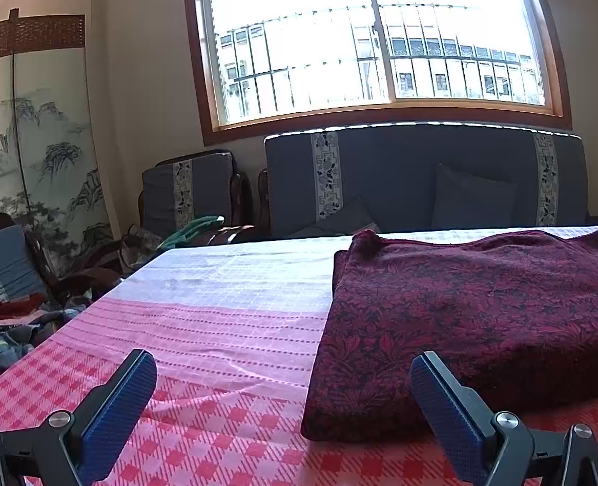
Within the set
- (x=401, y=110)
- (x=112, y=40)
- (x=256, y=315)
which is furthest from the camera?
(x=112, y=40)

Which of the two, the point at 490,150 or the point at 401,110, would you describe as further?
the point at 401,110

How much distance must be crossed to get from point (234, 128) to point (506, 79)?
1556mm

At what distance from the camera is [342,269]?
0.344m

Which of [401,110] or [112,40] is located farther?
[112,40]

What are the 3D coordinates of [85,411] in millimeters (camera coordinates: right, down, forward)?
(-57, 45, 61)

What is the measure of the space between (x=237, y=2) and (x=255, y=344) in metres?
2.030

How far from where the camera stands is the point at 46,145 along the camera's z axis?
1.272 metres

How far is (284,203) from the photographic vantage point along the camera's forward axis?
1395mm

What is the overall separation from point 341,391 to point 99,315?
0.378 m

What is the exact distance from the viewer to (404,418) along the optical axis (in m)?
0.158

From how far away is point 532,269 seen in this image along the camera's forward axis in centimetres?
23.9

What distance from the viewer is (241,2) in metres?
1.501

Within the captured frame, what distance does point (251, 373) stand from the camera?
0.251 metres

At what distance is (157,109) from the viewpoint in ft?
5.228

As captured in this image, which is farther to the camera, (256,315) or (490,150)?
(490,150)

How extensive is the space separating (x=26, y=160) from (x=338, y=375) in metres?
1.863

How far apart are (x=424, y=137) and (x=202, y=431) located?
129.1cm

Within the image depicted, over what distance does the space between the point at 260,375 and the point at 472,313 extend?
180 mm

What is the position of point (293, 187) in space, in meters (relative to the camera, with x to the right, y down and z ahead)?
(-0.024, -0.244, 1.378)

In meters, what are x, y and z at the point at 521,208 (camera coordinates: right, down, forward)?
(0.946, -0.161, 1.091)

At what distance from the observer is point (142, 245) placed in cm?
144.3

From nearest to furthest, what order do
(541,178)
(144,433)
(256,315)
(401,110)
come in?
(144,433)
(256,315)
(541,178)
(401,110)
